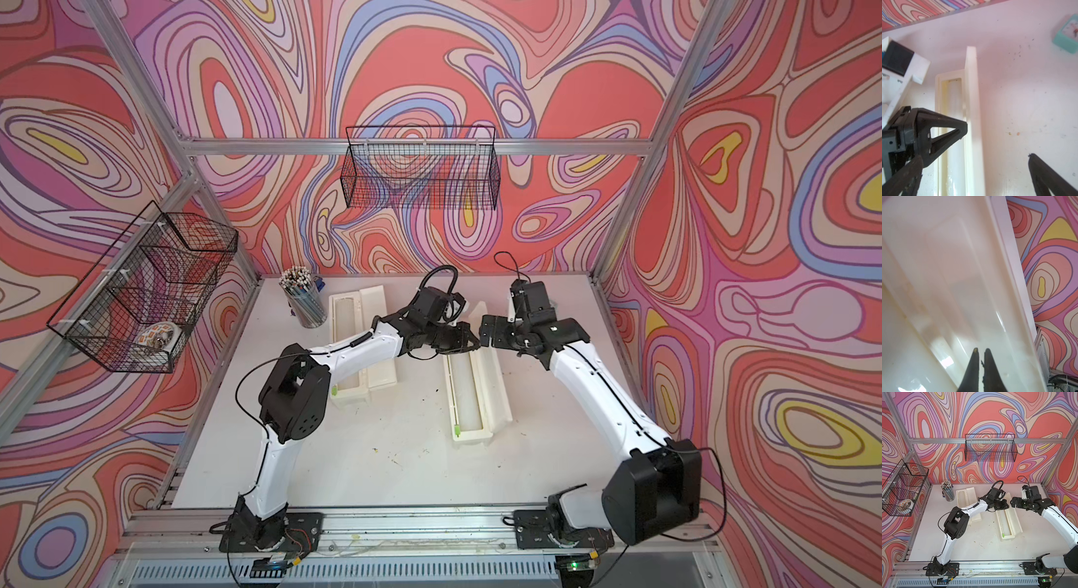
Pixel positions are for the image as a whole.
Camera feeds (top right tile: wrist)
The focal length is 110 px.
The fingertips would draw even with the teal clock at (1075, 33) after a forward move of 9.8 inches.
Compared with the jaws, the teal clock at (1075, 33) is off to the right.
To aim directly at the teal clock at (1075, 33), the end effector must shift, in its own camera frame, up.
